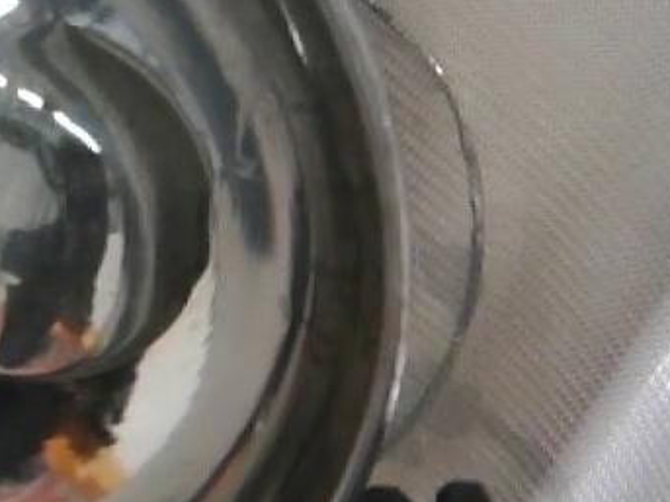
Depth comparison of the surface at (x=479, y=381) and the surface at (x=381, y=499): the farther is the surface at (x=479, y=381).
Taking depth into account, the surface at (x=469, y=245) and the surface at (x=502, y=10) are 43 millimetres apart.
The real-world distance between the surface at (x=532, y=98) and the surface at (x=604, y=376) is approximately 55 millimetres.
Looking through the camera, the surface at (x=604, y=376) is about 182 millimetres away.
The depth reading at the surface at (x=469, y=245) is 180 millimetres.
